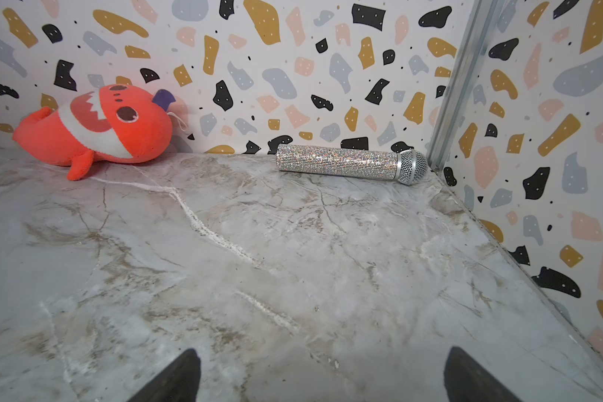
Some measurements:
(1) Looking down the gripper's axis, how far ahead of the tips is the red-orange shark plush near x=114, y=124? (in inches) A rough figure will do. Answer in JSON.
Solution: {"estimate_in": 11}
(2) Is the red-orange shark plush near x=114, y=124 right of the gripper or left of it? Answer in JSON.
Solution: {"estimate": "left"}
